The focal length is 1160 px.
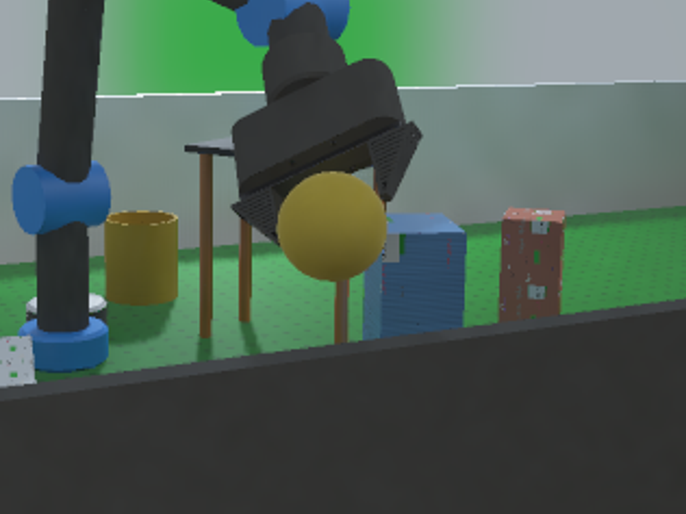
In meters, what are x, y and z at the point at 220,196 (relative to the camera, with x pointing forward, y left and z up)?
(1.736, 0.184, 0.092)

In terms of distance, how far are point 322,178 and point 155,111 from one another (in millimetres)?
910

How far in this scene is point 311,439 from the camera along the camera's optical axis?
2.159 ft

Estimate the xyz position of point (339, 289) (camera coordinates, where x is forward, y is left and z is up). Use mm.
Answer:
(1132, 4, -31)

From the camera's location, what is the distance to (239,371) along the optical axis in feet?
2.06

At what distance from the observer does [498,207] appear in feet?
6.51

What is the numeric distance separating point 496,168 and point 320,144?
1160mm

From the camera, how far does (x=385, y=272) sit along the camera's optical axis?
1.00 m

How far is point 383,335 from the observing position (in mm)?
1015

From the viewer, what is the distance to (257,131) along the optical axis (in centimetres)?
87.8

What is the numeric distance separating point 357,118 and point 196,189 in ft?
2.98

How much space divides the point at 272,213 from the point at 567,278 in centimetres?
76.3

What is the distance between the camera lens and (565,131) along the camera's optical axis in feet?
6.63

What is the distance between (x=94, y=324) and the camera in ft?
3.75
